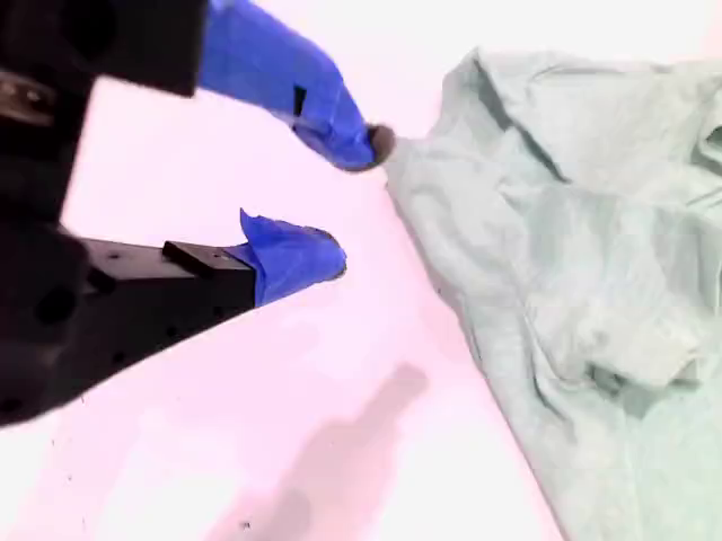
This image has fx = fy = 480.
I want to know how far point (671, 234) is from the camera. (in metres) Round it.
0.14 m

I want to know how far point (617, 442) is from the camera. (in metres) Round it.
0.13 m

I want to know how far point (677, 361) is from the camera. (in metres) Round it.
0.13 m

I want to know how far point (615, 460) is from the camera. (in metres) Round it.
0.13 m

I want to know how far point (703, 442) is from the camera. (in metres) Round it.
0.13 m

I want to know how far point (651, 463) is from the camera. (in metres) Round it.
0.13 m

